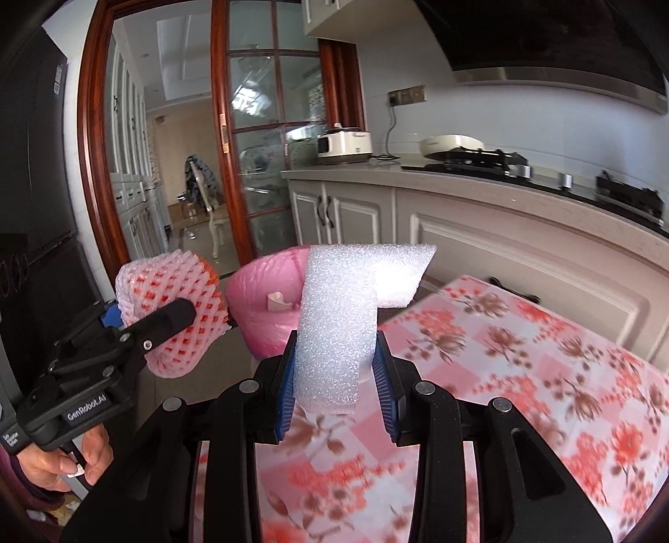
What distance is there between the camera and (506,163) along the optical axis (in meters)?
0.53

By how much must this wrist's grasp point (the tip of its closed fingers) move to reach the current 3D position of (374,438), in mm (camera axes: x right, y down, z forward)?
(39, 135, 103)

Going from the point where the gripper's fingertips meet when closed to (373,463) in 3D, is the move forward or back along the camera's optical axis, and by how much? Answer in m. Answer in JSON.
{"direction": "forward", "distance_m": 0.075}

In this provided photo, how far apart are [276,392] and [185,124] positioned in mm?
6067

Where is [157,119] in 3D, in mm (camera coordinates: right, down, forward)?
(-3743, -3260, 3641)

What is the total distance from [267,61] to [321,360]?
1647 millimetres

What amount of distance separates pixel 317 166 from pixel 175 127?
198.17 inches

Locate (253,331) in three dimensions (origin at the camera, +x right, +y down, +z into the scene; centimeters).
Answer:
(-12.2, 8.0, 35.7)

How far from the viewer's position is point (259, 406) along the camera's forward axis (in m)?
0.07

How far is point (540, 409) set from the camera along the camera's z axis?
8.13 inches

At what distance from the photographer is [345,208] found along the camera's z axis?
0.90 metres

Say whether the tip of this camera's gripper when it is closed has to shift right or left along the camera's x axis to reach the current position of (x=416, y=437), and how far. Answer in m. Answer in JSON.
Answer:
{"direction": "right", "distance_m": 0.023}

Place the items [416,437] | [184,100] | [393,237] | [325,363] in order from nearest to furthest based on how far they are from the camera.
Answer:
[416,437] < [325,363] < [393,237] < [184,100]

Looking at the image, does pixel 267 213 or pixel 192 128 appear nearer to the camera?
pixel 267 213

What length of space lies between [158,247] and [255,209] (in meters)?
1.79

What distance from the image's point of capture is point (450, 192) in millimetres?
488

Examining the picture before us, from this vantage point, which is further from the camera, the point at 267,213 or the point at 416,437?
the point at 267,213

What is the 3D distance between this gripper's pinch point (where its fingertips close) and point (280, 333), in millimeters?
230

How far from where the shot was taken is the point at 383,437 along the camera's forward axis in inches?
9.10

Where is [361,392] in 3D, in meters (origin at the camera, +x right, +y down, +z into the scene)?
(0.029, 0.142, 0.292)

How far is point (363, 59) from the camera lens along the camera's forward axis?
3.826 feet

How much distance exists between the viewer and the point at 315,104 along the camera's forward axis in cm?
134.2

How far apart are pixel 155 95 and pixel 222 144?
3533 millimetres

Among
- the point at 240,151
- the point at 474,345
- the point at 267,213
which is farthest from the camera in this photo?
the point at 267,213

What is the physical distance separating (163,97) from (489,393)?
203.43 inches

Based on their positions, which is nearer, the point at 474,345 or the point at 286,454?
the point at 286,454

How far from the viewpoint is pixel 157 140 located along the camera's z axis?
3.85m
